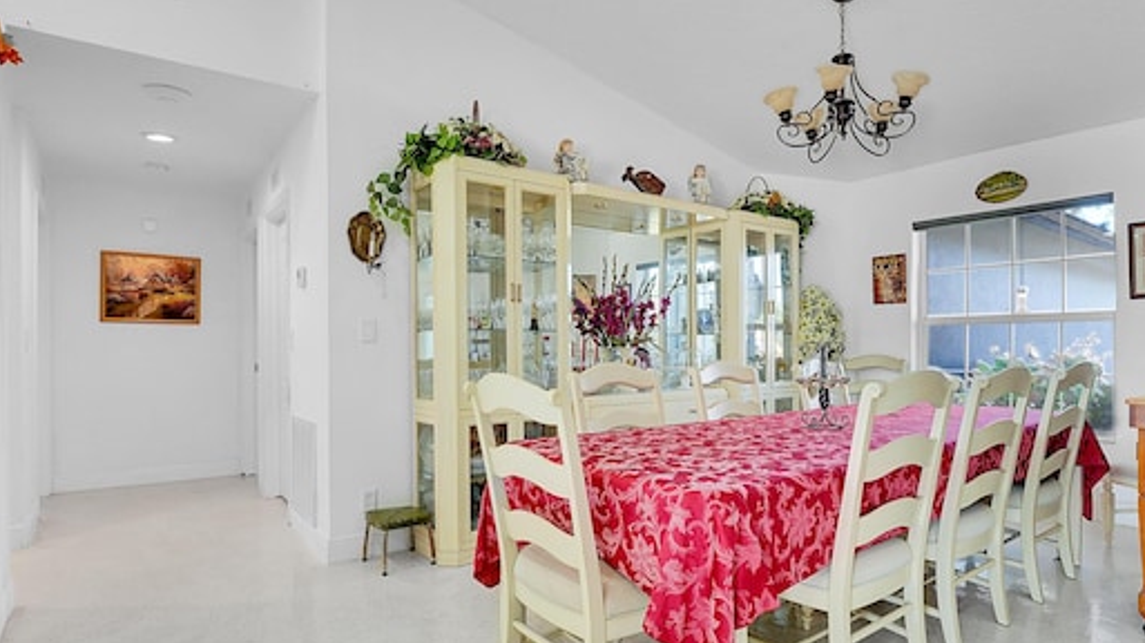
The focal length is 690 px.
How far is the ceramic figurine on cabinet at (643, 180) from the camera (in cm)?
443.4
